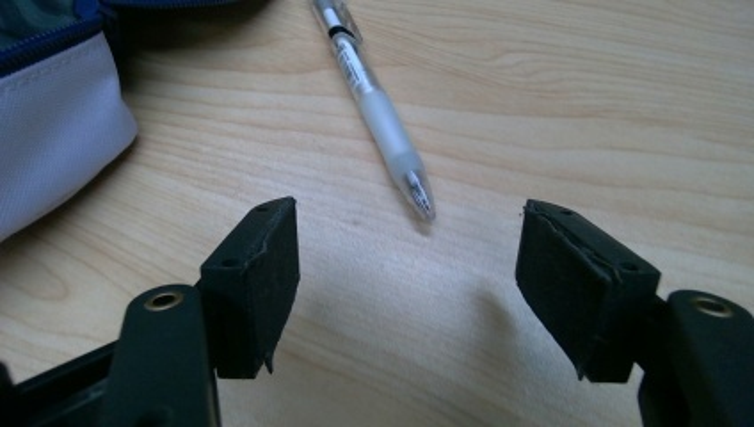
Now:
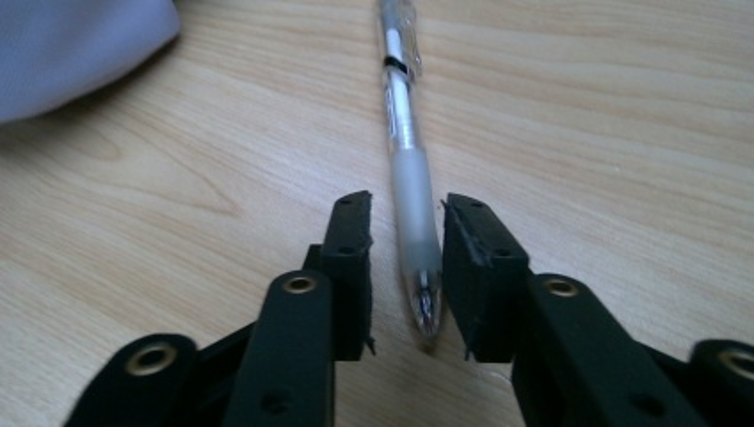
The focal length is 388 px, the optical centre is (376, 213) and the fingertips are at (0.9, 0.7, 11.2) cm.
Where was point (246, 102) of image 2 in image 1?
[211, 218]
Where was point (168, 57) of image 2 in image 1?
[124, 166]
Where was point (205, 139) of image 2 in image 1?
[165, 267]
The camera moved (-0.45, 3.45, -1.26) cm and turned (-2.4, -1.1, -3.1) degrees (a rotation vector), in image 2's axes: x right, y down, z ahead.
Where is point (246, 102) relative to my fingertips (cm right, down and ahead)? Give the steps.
In image 1: (211, 218)
Lens distortion: small
Without the rotation = (211, 218) rotated by (2.4, 1.1, 3.1) degrees = (220, 193)
Disparity in y = 193 - 102 = 91 px
Pixels from centre = 193 - 213 = -20 px
Depth = (focal length · move down - pixels from centre · move ahead) / disparity = (388 · 3.45 - (-20) · (-1.26)) / 91 = (1338.6 - 25.2) / 91 = 1313.4 / 91 = 14.4 cm
Right of the camera = (x - centre x) · depth / focal length = (246 - 376) · 14.4 / 388 = -4.8 cm
Down from the camera = (y - centre y) · depth / focal length = (102 - 213) · 14.4 / 388 = -4.1 cm
Offset = (right, down, depth) - fingertips = (-4.8, -4.1, 14.4) - (0.9, 0.7, 11.2) = (-5.7, -4.8, 3.2) cm
If I closed now, would that point be between the fingertips? no
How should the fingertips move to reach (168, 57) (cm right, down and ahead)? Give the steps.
In image 1: (124, 166)
Lens distortion: small
Without the rotation = (124, 166) rotated by (2.4, 1.1, 3.1) degrees = (136, 137)
Disparity in y = 137 - 57 = 80 px
Pixels from centre = 137 - 213 = -76 px
Depth = (focal length · move down - pixels from centre · move ahead) / disparity = (388 · 3.45 - (-76) · (-1.26)) / 80 = (1338.6 - 95.76) / 80 = 1242.84 / 80 = 15.5 cm
Right of the camera = (x - centre x) · depth / focal length = (168 - 376) · 15.5 / 388 = -8.3 cm
Down from the camera = (y - centre y) · depth / focal length = (57 - 213) · 15.5 / 388 = -6.2 cm
Offset = (right, down, depth) - fingertips = (-8.3, -6.2, 15.5) - (0.9, 0.7, 11.2) = (-9.2, -6.9, 4.3) cm
If I closed now, would that point be between the fingertips? no
